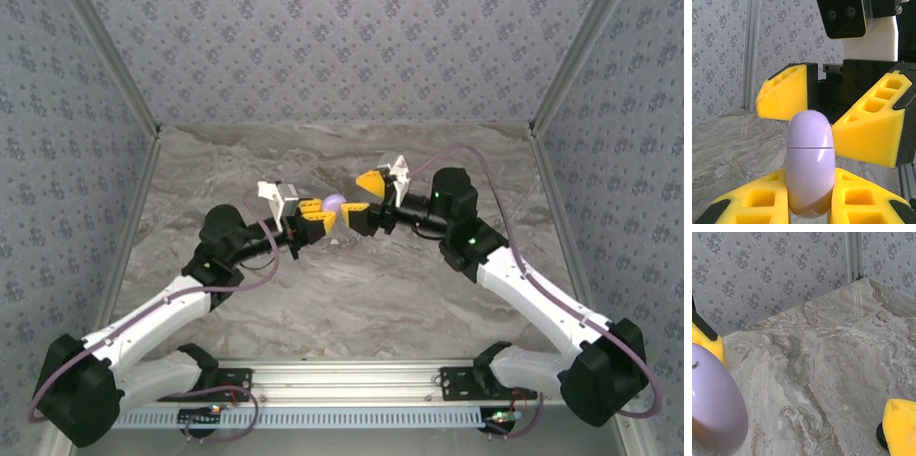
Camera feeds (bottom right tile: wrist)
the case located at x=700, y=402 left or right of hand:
left
